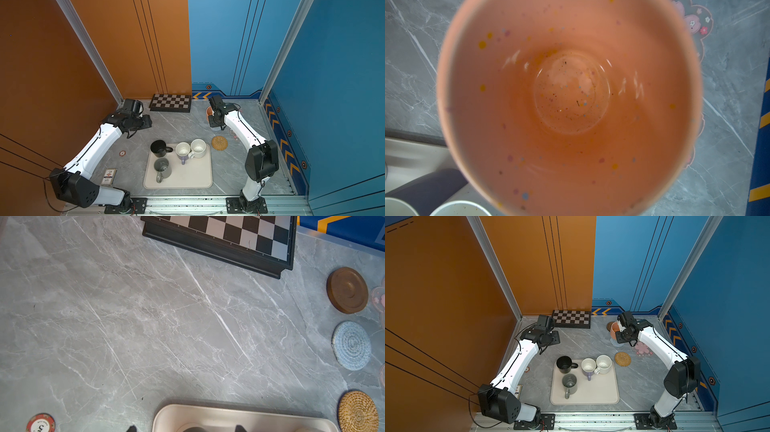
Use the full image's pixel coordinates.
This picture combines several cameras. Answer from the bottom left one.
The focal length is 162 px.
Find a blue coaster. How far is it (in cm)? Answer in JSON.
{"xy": [351, 345], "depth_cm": 37.6}
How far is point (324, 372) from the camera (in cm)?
36.3
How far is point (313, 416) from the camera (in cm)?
34.4
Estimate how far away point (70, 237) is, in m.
0.308
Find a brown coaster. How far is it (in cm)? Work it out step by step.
Pixel: (347, 290)
Edges: (336, 269), (358, 311)
Span in the image = sqrt((358 - 336)^2 + (311 - 269)^2) = 47 px
True span ≈ 10.8 cm
Distance = focal length * true span / span in the image = 162 * 10.8 / 47 = 37.2 cm
